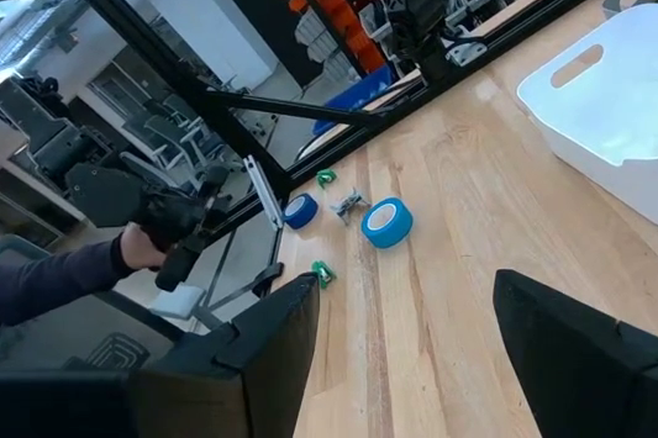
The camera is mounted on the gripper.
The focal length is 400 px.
Along the gripper's forward direction, how far do the fingertips have left to the blue tape roll seen at 385,226? Measure in centimetres. Around 34.5cm forward.
the move, not forward, that aims the claw at the white bin seen at 649,123? Measure in centimetres. That's 25.4cm to the right and 0.9cm up.
how much further forward from the jaw tips to the white bin seen at 649,123
Measure in centimetres. About 28.3cm along the axis.
